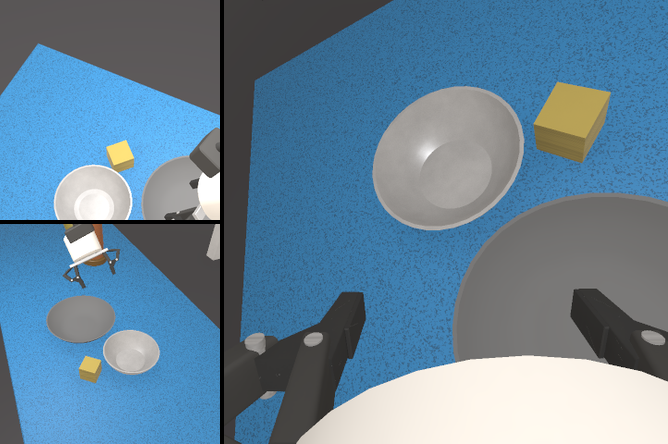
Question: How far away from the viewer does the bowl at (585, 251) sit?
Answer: 0.232 meters

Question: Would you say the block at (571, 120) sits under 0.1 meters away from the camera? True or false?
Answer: false

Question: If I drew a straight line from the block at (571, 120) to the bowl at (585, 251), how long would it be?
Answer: 0.094 meters

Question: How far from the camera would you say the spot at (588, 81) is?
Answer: 0.280 meters

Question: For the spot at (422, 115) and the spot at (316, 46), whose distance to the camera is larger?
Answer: the spot at (316, 46)

